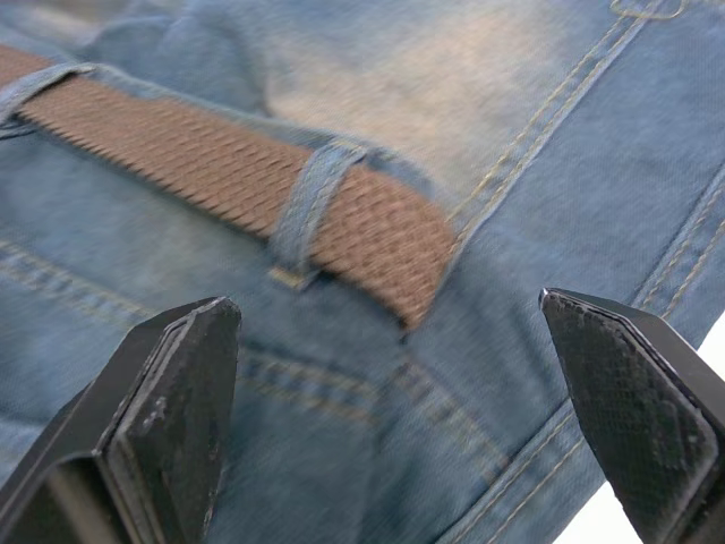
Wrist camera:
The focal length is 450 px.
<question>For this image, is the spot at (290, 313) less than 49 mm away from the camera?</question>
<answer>No</answer>
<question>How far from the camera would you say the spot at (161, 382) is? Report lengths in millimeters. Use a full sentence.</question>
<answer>From the look of it, the spot at (161, 382) is 63 mm from the camera.</answer>
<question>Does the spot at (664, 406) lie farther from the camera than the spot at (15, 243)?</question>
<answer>No</answer>
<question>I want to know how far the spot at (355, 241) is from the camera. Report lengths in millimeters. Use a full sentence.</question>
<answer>In this image, the depth of the spot at (355, 241) is roughly 116 mm.</answer>
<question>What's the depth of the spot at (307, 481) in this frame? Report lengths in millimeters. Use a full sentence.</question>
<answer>The camera is separated from the spot at (307, 481) by 103 mm.</answer>
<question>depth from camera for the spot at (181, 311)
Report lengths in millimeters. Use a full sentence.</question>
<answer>The camera's distance to the spot at (181, 311) comes out to 80 mm.</answer>
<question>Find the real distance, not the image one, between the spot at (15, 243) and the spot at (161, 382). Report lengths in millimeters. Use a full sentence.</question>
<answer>The direct distance between the spot at (15, 243) and the spot at (161, 382) works out to 109 mm.</answer>
